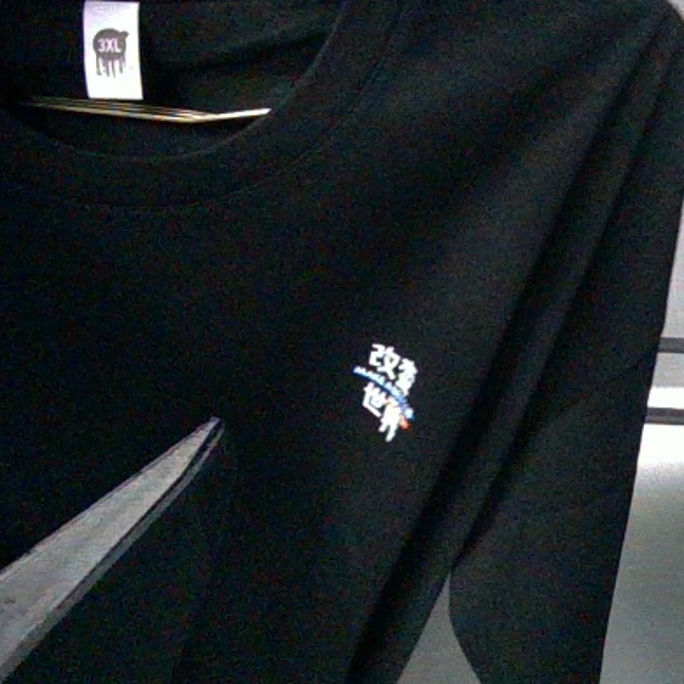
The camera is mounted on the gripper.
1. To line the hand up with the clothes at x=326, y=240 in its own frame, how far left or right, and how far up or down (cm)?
5.4 cm to the left, 3.5 cm down.
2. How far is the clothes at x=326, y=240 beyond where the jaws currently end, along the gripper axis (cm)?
16.3 cm.
